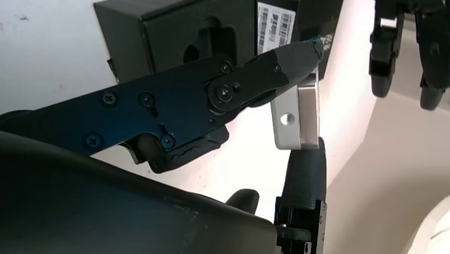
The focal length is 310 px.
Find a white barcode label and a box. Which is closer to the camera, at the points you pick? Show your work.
White barcode label: at (277, 19), depth ≈ 24.5 cm
Box: at (161, 27), depth ≈ 14.2 cm
Comparison: 14.2 < 24.5
Closer: box
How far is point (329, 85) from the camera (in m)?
0.478
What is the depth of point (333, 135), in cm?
63.5
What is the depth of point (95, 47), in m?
0.160
